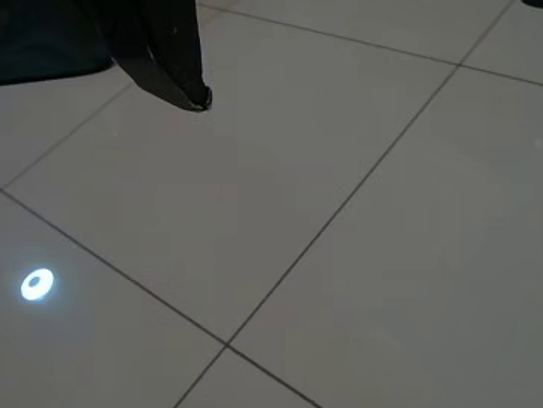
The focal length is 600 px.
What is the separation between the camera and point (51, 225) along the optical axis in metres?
0.978

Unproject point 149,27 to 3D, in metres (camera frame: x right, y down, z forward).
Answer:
(-0.017, -0.025, 0.085)

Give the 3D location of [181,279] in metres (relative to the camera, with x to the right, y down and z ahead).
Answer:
(-0.120, 0.100, 0.827)

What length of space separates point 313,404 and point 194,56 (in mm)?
602

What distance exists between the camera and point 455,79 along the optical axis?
942 mm

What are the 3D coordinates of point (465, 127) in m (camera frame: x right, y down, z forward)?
(0.292, -0.116, 0.865)

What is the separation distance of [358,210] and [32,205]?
0.568 m

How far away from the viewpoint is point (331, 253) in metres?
0.789

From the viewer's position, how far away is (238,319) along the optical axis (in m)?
0.757

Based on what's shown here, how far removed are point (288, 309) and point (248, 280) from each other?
0.237 ft

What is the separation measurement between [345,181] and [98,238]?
379 mm

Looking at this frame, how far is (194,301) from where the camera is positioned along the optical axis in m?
0.794

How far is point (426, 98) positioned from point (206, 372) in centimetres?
53.2

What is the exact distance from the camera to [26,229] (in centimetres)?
99.1

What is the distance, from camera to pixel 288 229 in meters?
0.831

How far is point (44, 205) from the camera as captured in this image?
1032mm

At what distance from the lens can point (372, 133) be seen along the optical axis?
0.911 meters
